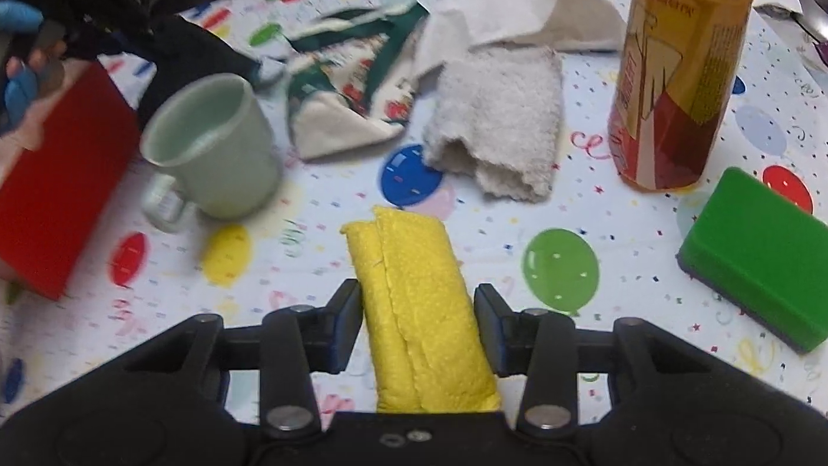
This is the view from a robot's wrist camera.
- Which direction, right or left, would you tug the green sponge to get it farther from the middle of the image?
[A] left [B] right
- B
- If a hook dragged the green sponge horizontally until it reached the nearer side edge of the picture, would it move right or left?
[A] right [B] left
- A
